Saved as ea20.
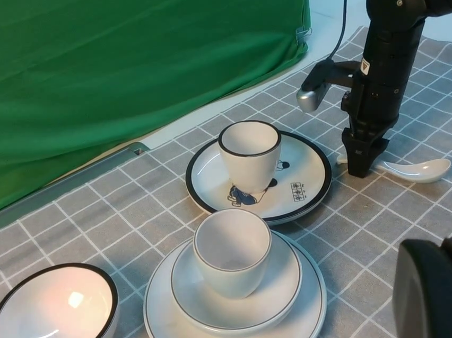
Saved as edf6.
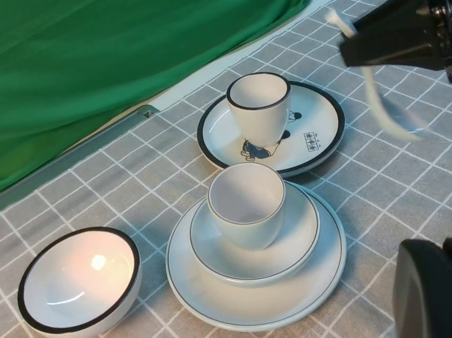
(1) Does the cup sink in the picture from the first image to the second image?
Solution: No.
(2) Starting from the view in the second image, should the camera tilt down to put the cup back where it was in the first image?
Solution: No.
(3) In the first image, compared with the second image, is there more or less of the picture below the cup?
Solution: Less.
